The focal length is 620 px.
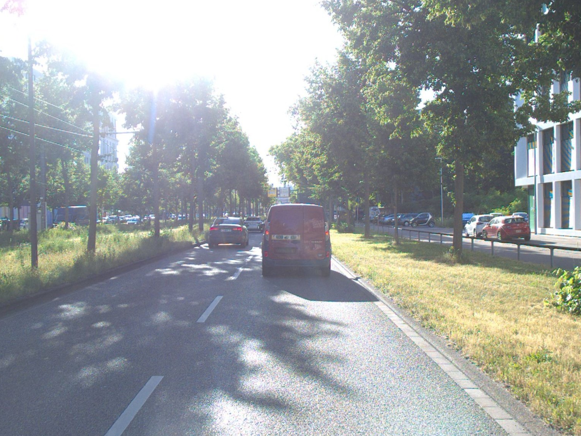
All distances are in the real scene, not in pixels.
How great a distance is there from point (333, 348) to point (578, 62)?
6.72 meters

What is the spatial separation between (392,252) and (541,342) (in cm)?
1539

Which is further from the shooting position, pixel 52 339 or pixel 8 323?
pixel 8 323

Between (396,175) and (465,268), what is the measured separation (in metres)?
12.1

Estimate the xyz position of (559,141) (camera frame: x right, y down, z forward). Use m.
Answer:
(17.19, -4.65, 39.12)

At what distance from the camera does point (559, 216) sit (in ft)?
129

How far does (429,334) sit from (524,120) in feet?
44.2

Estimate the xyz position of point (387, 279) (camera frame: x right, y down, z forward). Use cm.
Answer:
(215, 129, 1360)

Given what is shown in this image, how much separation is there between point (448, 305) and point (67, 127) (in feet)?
138

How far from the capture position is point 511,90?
1677 cm

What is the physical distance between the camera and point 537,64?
10941mm

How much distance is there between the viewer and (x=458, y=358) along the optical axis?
6.43 meters

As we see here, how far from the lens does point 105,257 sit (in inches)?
633

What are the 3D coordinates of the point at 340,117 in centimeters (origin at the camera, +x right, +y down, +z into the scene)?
(306, -585, 3783)

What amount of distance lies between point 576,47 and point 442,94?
364 inches

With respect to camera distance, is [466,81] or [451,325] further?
[466,81]

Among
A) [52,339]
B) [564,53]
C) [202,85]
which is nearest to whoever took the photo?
[52,339]

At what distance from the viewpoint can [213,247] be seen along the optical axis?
94.4ft

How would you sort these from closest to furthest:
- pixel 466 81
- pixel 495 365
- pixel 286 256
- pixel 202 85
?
pixel 495 365 < pixel 286 256 < pixel 466 81 < pixel 202 85

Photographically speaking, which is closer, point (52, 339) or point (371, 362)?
point (371, 362)

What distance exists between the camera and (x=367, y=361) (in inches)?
258

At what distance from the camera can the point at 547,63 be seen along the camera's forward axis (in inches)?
425

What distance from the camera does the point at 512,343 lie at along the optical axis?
6931 mm
